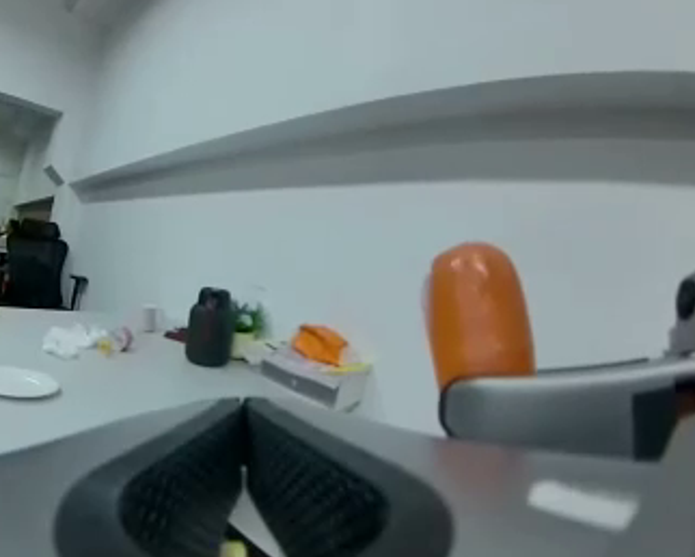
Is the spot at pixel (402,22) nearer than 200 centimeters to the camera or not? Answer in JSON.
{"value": true}
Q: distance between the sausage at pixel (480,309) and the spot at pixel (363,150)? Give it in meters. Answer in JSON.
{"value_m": 0.861}
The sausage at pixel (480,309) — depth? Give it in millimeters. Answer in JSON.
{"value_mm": 139}
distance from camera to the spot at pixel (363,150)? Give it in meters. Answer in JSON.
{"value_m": 0.914}
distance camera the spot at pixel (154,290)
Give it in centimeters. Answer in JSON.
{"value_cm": 134.7}
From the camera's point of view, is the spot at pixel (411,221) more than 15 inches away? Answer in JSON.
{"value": true}
